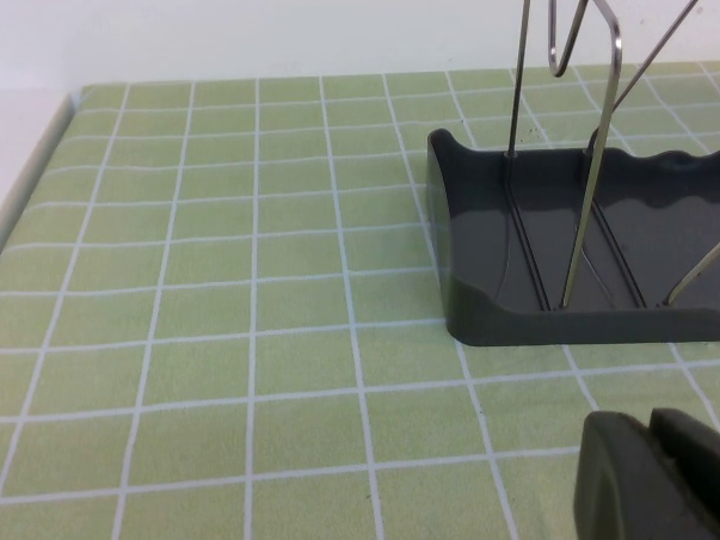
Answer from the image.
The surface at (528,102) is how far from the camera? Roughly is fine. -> ~55 cm
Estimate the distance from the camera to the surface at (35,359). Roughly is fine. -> ~35 cm
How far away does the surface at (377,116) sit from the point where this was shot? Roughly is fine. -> ~54 cm
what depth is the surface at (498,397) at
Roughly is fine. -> ~33 cm
